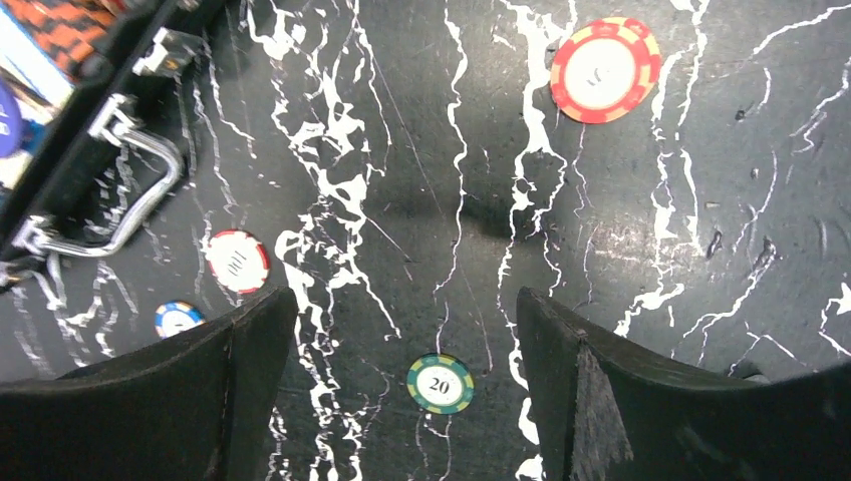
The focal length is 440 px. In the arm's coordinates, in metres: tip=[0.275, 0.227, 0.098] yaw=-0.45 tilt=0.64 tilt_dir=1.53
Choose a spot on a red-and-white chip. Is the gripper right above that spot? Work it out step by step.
Red-and-white chip: pixel (235, 253)
Going straight down, the gripper lands at: (454, 233)
Gap right in the picture ≈ -0.133 m
Gap up in the picture ≈ -0.021 m
Picture right, in the arm's axes = (cos(yaw), sin(yaw)) = (cos(-0.45), sin(-0.45)) = (0.900, -0.435)
Picture up, in the arm's axes = (-sin(yaw), cos(yaw)) = (0.435, 0.900)
Move = gap right × picture right + gap up × picture up = -0.133 × (0.900, -0.435) + (-0.021) × (0.435, 0.900) = (-0.129, 0.039) m
New position = tip + move = (0.275, 0.227) + (-0.129, 0.039) = (0.146, 0.266) m
Length of the move = √((-0.129)² + 0.039²) = 0.135 m
Lined up (within 0.02 m)? 0.135 ≥ 0.02, so no
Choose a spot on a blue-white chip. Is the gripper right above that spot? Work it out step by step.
Blue-white chip: pixel (179, 316)
Going straight down, the gripper lands at: (454, 233)
Gap right in the picture ≈ -0.186 m
Gap up in the picture ≈ -0.071 m
Picture right, in the arm's axes = (cos(yaw), sin(yaw)) = (cos(-0.45), sin(-0.45)) = (0.900, -0.435)
Picture up, in the arm's axes = (-sin(yaw), cos(yaw)) = (0.435, 0.900)
Move = gap right × picture right + gap up × picture up = -0.186 × (0.900, -0.435) + (-0.071) × (0.435, 0.900) = (-0.198, 0.017) m
New position = tip + move = (0.275, 0.227) + (-0.198, 0.017) = (0.077, 0.244) m
Length of the move = √((-0.198)² + 0.017²) = 0.199 m
Lined up (within 0.02 m)? 0.199 ≥ 0.02, so no
